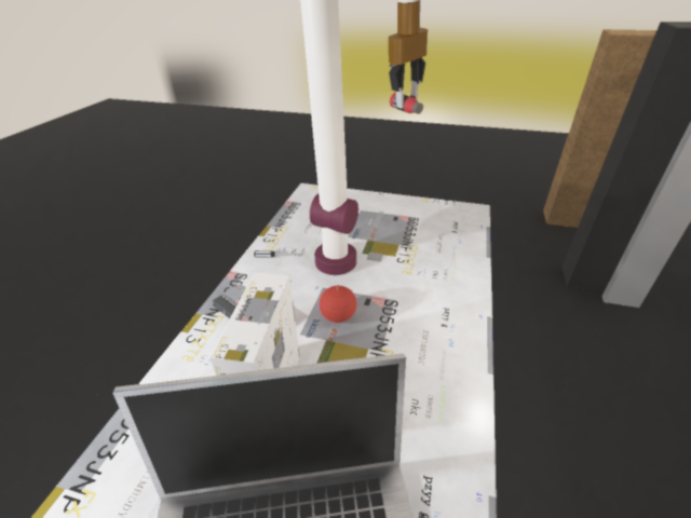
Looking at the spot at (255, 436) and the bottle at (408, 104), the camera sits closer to the spot at (255, 436).
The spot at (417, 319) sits 82 cm from the camera.
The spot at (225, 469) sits 53 cm from the camera.
